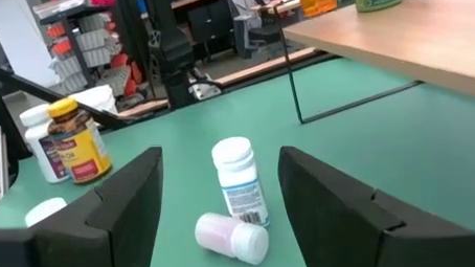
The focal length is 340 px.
### Which side of the fingers is the white cap seen at <250, 240> on, and how far over in millimetres?
43 millimeters right

### how far is the white bottle seen at <231, 151> away from the gripper tips
Use millimetres.
216 millimeters

### vertical distance from gripper axis to the white cap seen at <250, 240> (tool frame) in millimetres?
157 millimeters down

### would 90 millimeters of forward travel leave the gripper short of the white cap seen at <250, 240>
yes

